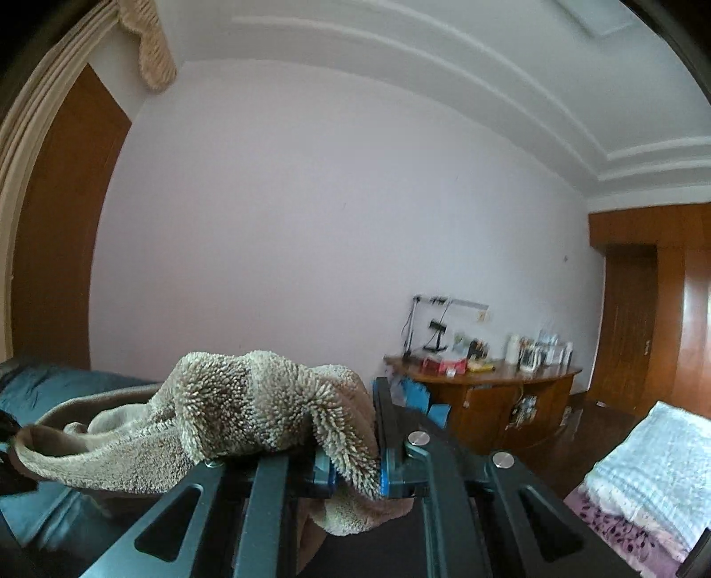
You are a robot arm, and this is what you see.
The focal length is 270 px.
Query: Could you check if the surface at column 343, row 455 is closer to the camera than 11 cm?
(A) Yes
(B) No
Result: A
Query: Could you check if the surface at column 358, row 115 is closer to the camera than 100 cm?
(A) Yes
(B) No
Result: B
Query: Could you check if the surface at column 134, row 271 is closer to the camera than 59 cm?
(A) No
(B) Yes
Result: A
Query: Could you check if the surface at column 146, row 308 is closer to the camera than 86 cm?
(A) Yes
(B) No
Result: B
Query: Could you check if the surface at column 272, row 311 is closer to the camera than 300 cm?
(A) No
(B) Yes
Result: B
Query: Could you check if the surface at column 301, row 450 is closer to the camera than 15 cm?
(A) No
(B) Yes
Result: B
Query: If you stretched a string from the surface at column 343, row 455 straight to the surface at column 272, row 311, how long would it be?
(A) 354 cm
(B) 165 cm
Result: B
